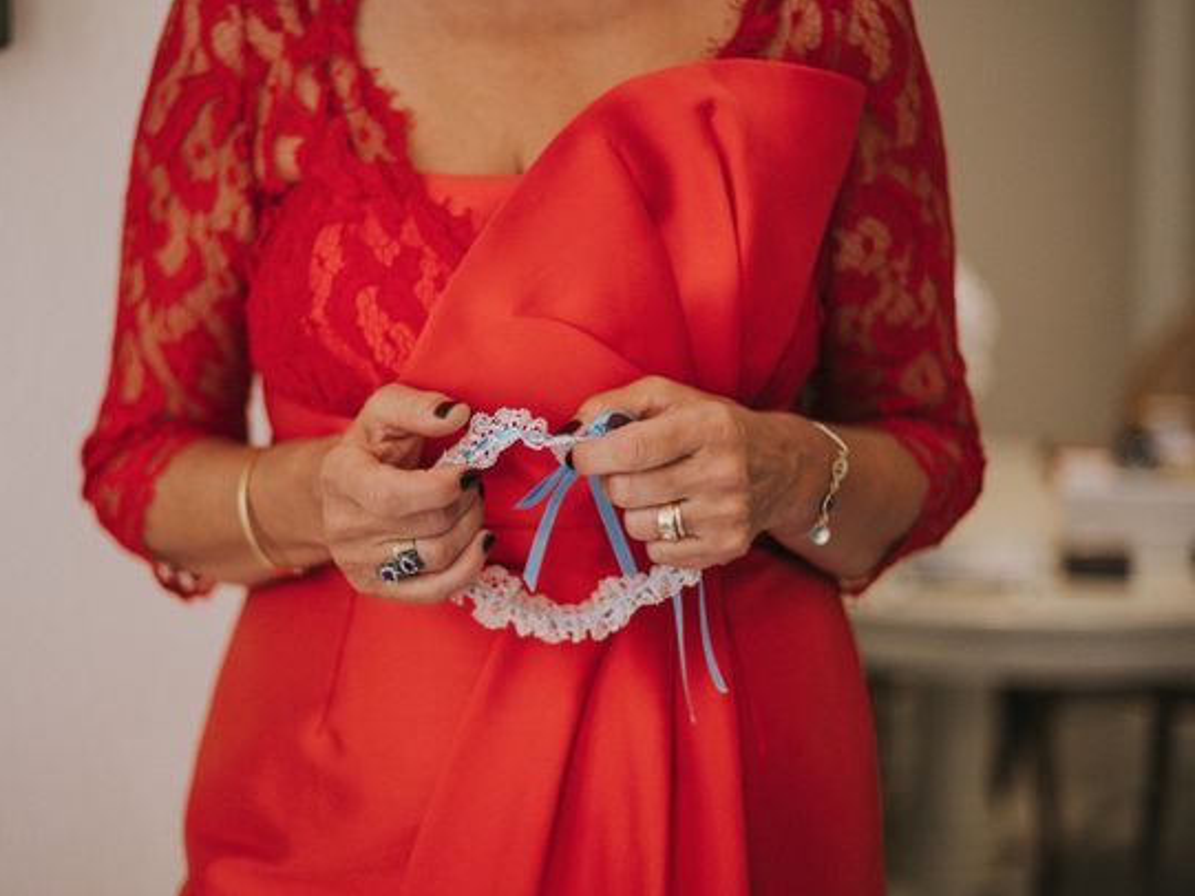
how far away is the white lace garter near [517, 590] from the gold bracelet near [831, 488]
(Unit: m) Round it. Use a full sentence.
The direct distance between the gold bracelet near [831, 488] and the white lace garter near [517, 590] works out to 0.2 metres.
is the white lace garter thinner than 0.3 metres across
yes
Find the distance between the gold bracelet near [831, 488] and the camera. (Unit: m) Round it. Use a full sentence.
Looking through the camera, the gold bracelet near [831, 488] is about 1.3 metres away.
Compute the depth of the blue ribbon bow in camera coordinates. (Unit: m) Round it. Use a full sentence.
The blue ribbon bow has a depth from the camera of 1.3 metres.
